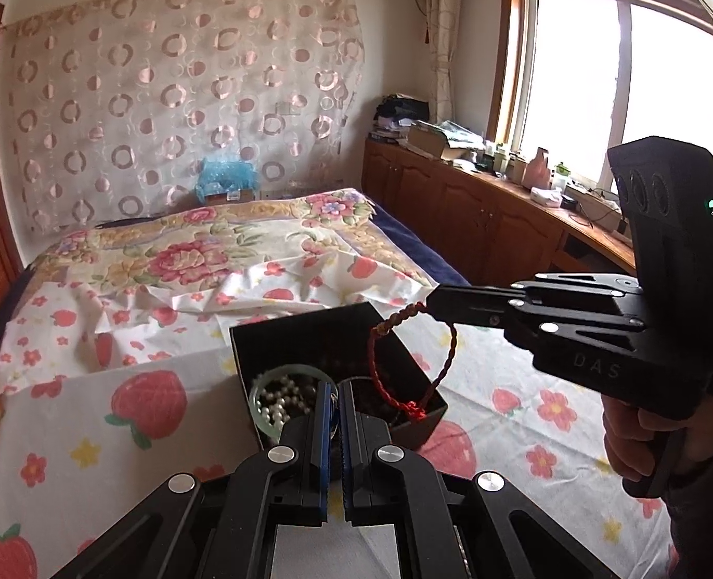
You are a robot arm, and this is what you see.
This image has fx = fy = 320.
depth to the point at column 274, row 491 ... 6 centimetres
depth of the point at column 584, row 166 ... 135 centimetres
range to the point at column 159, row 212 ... 168 centimetres
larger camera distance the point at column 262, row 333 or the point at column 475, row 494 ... the point at column 262, row 333
